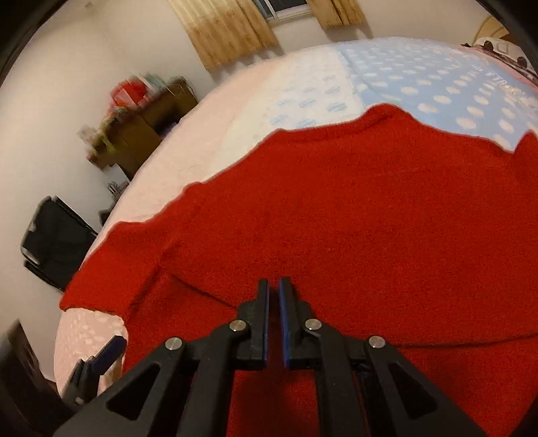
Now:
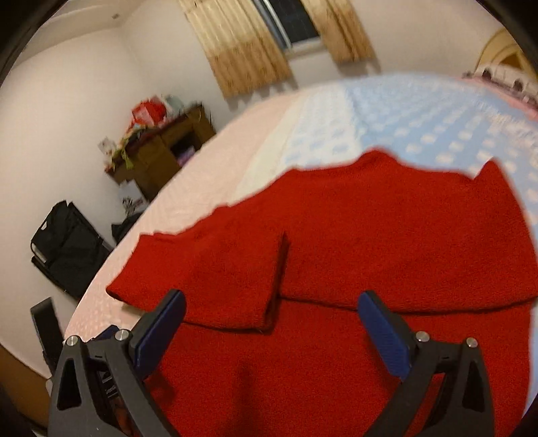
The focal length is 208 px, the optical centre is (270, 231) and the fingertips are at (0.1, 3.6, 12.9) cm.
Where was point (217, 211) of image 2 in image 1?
[188, 192]
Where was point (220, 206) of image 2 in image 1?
[192, 186]
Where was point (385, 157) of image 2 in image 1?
[398, 115]
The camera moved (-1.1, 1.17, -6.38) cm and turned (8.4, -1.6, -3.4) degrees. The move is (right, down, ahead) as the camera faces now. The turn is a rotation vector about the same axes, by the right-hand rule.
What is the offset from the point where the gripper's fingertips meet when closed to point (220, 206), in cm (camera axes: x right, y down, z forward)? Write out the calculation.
In image 1: (192, 186)
Lens distortion: too large to triangulate
Depth ~ 30.5 cm
Right of the camera ~ -7.6 cm
Down from the camera ~ -3.8 cm
Offset = (right, down, depth) - fingertips = (-7.6, -3.8, 30.5) - (0.1, 3.6, 12.9) = (-7.7, -7.4, 17.6) cm
Between the fingers? no
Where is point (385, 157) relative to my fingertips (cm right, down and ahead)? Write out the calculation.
In image 1: (398, 115)
Lens distortion: too large to triangulate
Depth ~ 22.6 cm
Right of the camera ~ 14.9 cm
Down from the camera ~ -9.6 cm
Offset = (right, down, depth) - fingertips = (14.9, -9.6, 22.6) - (0.1, 3.6, 12.9) = (14.8, -13.2, 9.7) cm
Between the fingers? no
